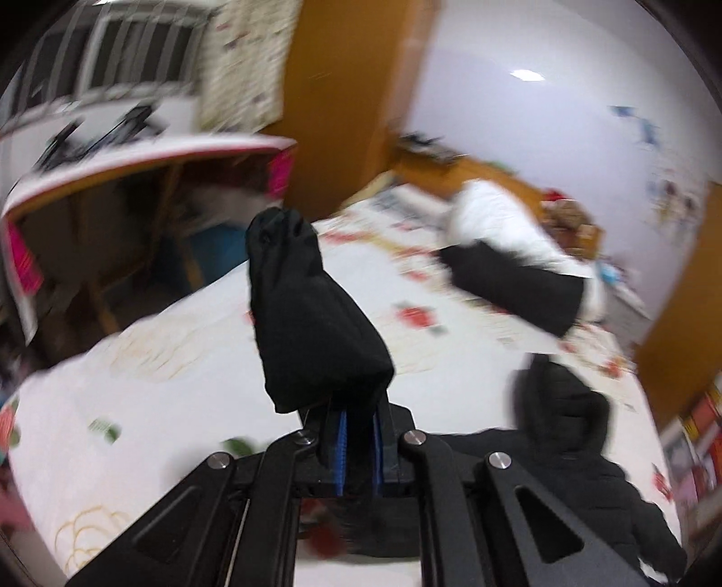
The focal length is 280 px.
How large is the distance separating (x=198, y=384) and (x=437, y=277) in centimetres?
71.4

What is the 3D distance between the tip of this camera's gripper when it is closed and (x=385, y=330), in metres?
0.419

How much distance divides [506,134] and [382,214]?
1011 millimetres

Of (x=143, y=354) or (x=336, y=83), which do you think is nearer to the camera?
(x=143, y=354)

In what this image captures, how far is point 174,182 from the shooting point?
68.2 cm

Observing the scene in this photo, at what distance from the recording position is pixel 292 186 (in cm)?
136.7

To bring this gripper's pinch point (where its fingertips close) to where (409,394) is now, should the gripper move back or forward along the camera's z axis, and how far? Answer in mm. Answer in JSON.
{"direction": "forward", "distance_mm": 292}

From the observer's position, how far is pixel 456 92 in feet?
4.090

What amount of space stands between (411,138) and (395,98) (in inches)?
11.58

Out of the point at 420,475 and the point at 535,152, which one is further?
the point at 535,152

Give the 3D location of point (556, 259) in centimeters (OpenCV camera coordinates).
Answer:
(82.4, -21.0, 91.6)

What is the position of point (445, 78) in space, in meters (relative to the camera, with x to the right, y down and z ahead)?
(0.557, -1.456, 1.222)

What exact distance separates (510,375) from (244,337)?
1.759ft

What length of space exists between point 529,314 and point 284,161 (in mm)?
880

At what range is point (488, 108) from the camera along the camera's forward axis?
1.225 metres

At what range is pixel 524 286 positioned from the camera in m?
0.760

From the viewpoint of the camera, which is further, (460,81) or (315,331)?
(460,81)

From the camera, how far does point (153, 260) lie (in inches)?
34.87

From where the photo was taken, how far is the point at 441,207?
127.6cm

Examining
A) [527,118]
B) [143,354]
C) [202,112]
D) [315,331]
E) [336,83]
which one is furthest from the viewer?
[527,118]

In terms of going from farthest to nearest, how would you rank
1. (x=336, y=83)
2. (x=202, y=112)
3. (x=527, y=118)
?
(x=527, y=118), (x=336, y=83), (x=202, y=112)

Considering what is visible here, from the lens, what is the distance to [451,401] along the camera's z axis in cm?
42.9

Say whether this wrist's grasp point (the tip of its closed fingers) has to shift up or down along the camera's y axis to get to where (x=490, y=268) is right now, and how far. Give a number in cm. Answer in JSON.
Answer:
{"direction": "up", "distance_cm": 16.6}

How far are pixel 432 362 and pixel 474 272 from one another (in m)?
0.429

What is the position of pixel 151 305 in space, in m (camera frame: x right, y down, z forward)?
(-0.841, -0.022, 0.910)

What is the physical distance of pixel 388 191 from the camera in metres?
1.301

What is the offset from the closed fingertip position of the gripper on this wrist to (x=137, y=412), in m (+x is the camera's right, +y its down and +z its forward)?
(-0.281, 0.096, 0.124)
